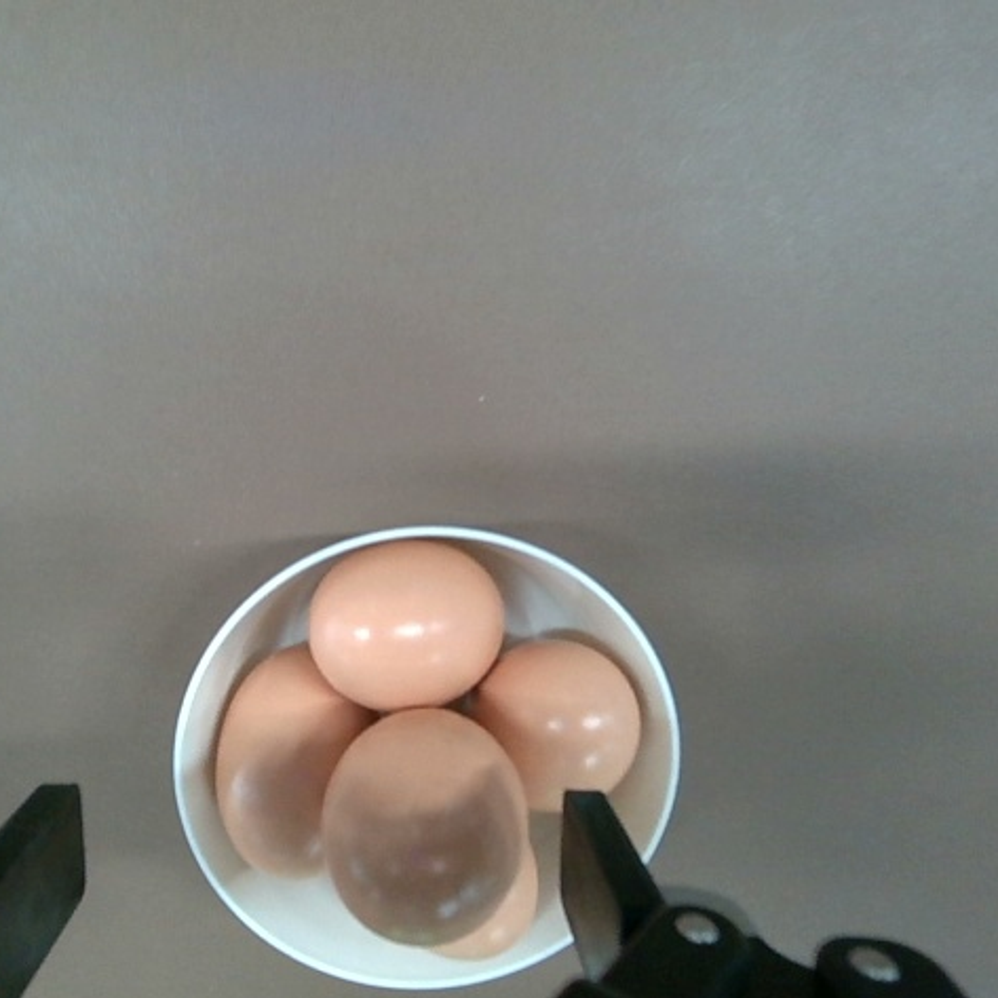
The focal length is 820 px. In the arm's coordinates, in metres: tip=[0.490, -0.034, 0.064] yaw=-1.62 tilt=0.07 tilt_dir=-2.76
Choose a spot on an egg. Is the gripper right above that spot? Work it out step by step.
Egg: pixel (427, 811)
Going straight down, the gripper lands at: (328, 806)
Gap right in the picture: about 0.019 m
Gap up in the picture: about 0.003 m
Picture right, in the arm's axes = (cos(yaw), sin(yaw)) = (cos(-1.62), sin(-1.62)) = (-0.049, -0.999)
Picture up, in the arm's axes = (-sin(yaw), cos(yaw)) = (0.999, -0.049)
Move = gap right * picture right + gap up * picture up = 0.019 * (-0.049, -0.999) + 0.003 * (0.999, -0.049) = (0.002, -0.019) m
Target = tip + move = (0.490, -0.034) + (0.002, -0.019) = (0.492, -0.053) m
Distance to move = sqrt(0.002^2 + (-0.019)^2) = 0.019 m
Lined up (within 0.02 m)? 0.019 < 0.02, so yes
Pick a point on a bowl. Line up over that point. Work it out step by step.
Bowl: pixel (553, 600)
Going straight down, the gripper lands at: (328, 806)
Gap right in the picture: about 0.055 m
Gap up in the picture: about 0.032 m
Picture right, in the arm's axes = (cos(yaw), sin(yaw)) = (cos(-1.62), sin(-1.62)) = (-0.049, -0.999)
Picture up, in the arm's axes = (-sin(yaw), cos(yaw)) = (0.999, -0.049)
Move = gap right * picture right + gap up * picture up = 0.055 * (-0.049, -0.999) + 0.032 * (0.999, -0.049) = (0.029, -0.057) m
Target = tip + move = (0.490, -0.034) + (0.029, -0.057) = (0.519, -0.091) m
Distance to move = sqrt(0.029^2 + (-0.057)^2) = 0.064 m
Lined up already (within 0.02 m)? 0.064 >= 0.02, so no
